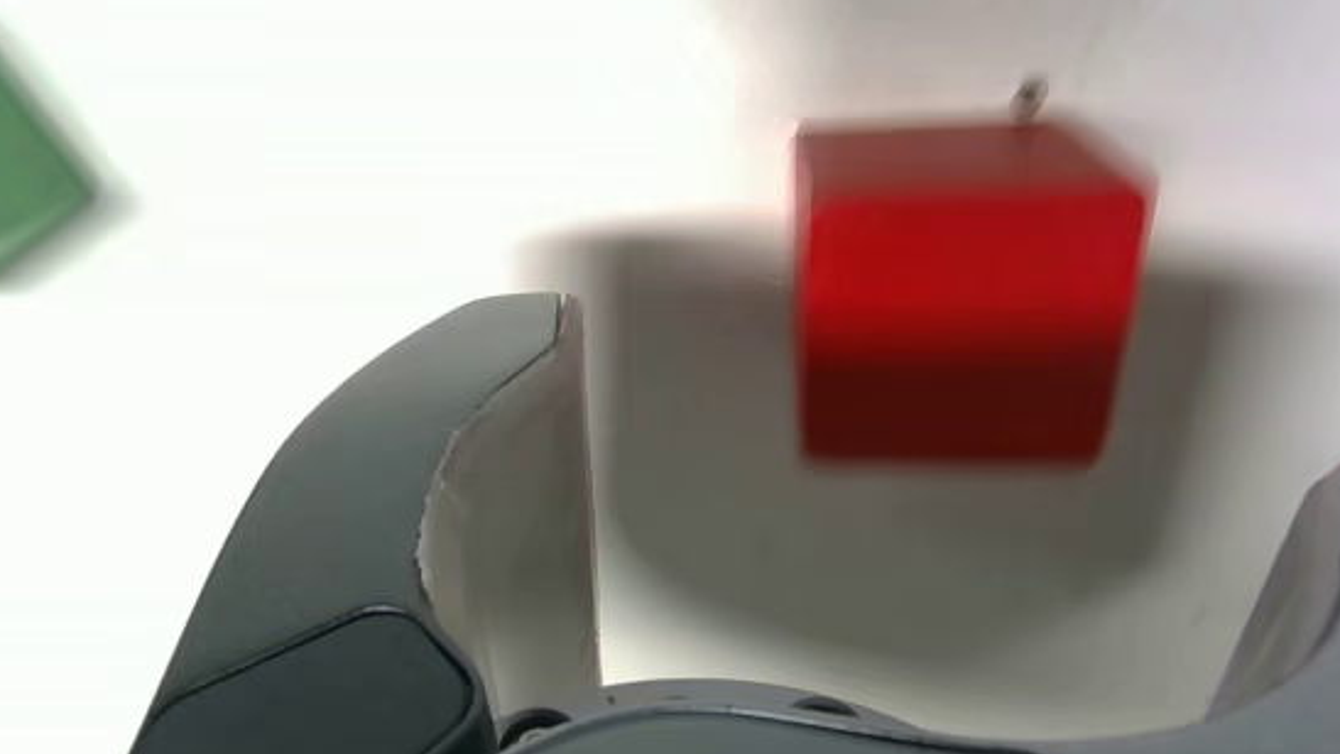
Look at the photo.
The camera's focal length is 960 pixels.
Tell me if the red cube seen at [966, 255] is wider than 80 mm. No
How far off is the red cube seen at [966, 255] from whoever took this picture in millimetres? 118 mm
